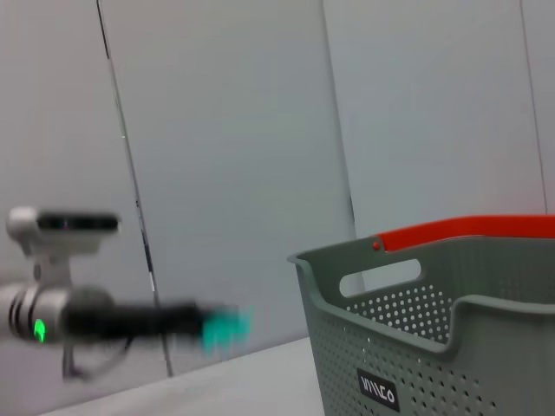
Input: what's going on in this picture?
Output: a grey-green plastic basket with a red handle sits on a white surface, with a blurry robot arm off to the left and pale panels behind.
Input: What's the 3D distance point column 3, row 34 to point column 499, row 72? Report lengths in centimeters. Tell me briefly.
Output: It's about 68.3 centimeters.
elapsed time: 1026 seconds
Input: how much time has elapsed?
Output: 1026 seconds have elapsed.
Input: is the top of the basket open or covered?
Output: open
